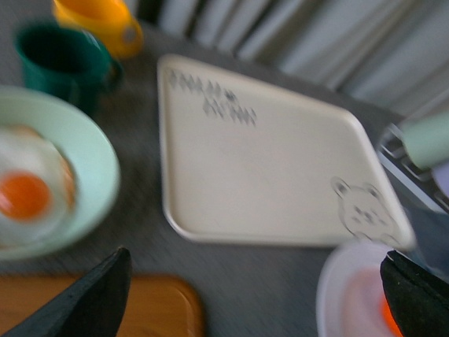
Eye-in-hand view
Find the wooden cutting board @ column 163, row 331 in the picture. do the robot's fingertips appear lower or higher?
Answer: In the picture, the robot's fingertips appear higher than the wooden cutting board @ column 163, row 331.
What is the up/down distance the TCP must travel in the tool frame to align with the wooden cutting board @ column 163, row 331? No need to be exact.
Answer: Should be 142 mm down.
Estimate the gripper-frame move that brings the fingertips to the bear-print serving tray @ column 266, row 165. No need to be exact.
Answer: Shift 44 mm to the right, 105 mm down and 298 mm forward.
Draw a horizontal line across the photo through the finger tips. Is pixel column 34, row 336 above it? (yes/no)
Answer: No.
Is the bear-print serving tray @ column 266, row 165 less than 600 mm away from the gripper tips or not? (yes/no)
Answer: yes
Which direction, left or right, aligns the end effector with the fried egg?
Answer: Hmm, left.
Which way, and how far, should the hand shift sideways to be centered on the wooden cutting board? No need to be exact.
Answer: Maybe 56 mm to the left.
